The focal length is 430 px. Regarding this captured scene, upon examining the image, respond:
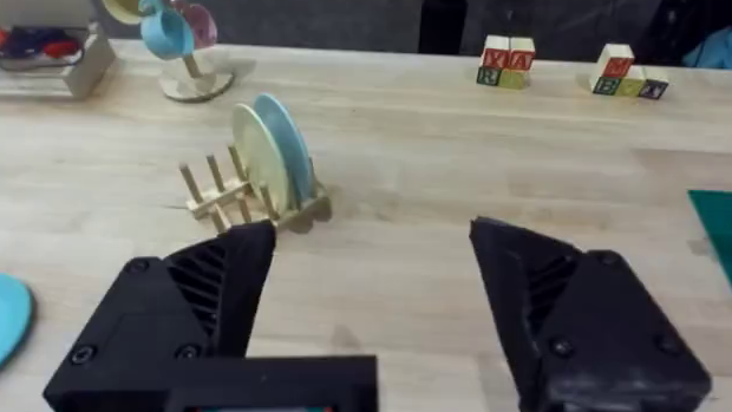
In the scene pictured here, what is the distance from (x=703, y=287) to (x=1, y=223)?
0.719 m

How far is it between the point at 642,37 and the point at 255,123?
217.4cm

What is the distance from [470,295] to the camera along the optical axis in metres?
0.411

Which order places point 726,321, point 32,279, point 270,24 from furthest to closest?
point 270,24
point 32,279
point 726,321

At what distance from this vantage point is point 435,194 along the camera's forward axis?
48.5 centimetres

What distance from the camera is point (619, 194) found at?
0.484m

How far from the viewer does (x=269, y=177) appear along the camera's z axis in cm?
42.0

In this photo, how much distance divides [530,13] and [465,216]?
216.9cm

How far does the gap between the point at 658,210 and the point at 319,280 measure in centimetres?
37.5

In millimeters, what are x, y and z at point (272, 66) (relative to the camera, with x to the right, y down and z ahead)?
(-138, -206, 634)

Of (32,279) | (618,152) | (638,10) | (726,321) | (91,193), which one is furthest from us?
(638,10)

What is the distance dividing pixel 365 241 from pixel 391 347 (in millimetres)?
112

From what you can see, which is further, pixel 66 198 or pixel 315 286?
pixel 66 198

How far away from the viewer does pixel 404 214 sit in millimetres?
469

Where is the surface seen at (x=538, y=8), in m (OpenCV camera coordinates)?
(0.894, -1.022, 2.206)

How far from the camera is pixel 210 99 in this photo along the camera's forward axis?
58.6 centimetres

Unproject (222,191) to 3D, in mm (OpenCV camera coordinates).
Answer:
(-154, -15, 467)

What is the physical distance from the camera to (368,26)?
2.422m

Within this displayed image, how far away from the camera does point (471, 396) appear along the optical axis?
35.8 cm

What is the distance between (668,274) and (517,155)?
0.199 meters

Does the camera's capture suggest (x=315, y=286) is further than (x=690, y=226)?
No

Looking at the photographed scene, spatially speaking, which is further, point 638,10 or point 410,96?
point 638,10

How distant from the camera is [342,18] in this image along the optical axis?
2.411 m
